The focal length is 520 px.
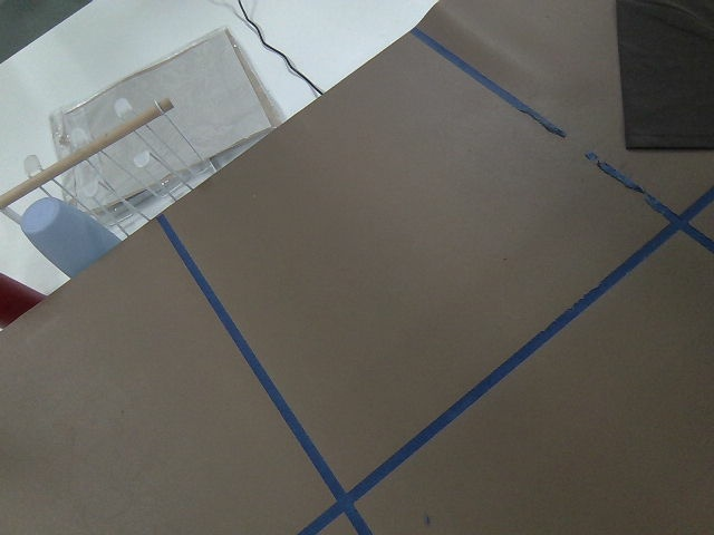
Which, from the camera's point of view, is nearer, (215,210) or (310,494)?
(310,494)

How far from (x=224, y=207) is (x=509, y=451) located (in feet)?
1.338

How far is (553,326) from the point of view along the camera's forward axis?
18.77 inches

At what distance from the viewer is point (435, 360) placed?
19.19 inches

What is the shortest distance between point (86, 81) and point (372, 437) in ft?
2.795

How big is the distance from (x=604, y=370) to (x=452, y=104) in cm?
33.9

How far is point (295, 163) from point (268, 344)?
0.225m

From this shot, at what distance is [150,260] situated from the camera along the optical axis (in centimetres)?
61.0

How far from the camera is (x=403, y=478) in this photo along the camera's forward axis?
451mm

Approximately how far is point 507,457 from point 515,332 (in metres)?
0.111

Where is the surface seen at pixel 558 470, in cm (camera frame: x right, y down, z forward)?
(16.5, 16.5, 42.7)

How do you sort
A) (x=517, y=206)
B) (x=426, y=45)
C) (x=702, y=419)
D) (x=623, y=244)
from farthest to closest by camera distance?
1. (x=426, y=45)
2. (x=517, y=206)
3. (x=623, y=244)
4. (x=702, y=419)

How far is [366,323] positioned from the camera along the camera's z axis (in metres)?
0.518

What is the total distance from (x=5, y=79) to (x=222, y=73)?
485mm

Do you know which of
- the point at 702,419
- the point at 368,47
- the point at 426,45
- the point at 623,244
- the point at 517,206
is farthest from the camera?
the point at 368,47

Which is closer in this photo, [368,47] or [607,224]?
[607,224]

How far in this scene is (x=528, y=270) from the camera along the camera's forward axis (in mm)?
504

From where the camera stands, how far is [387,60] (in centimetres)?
66.0

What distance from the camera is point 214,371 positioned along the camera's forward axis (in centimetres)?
53.2

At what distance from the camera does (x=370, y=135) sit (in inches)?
24.23

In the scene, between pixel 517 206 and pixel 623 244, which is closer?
pixel 623 244

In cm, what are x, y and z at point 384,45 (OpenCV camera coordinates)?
(4.2, -35.7, 82.0)

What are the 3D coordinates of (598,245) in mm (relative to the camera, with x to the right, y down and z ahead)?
(231, -24, 498)
